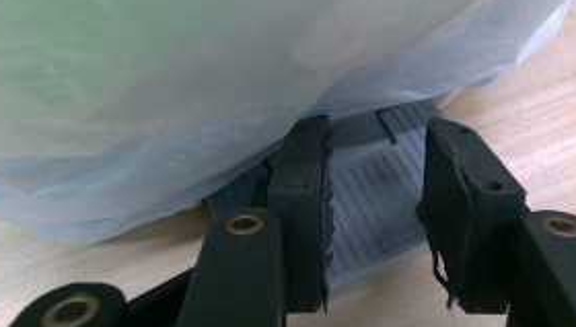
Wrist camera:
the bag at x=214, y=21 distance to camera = 74 mm
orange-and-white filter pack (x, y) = Not in the image
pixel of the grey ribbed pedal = x=373, y=206
